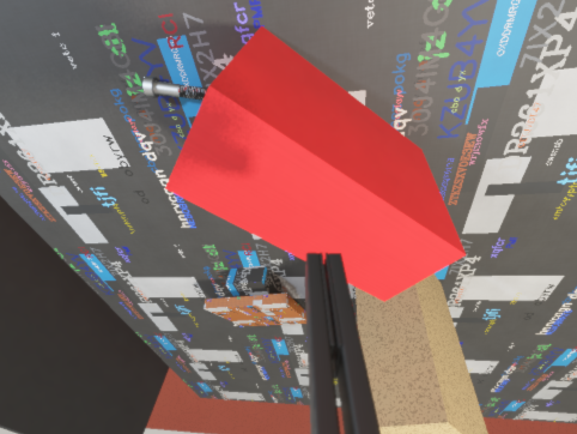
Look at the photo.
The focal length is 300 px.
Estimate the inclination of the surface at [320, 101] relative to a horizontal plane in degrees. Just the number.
90

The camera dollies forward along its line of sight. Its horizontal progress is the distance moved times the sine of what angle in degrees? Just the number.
42

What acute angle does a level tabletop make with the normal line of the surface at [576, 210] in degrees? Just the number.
90

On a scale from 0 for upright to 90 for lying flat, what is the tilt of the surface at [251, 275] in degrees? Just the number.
0

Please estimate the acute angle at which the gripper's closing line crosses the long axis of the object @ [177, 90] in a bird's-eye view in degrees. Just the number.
5

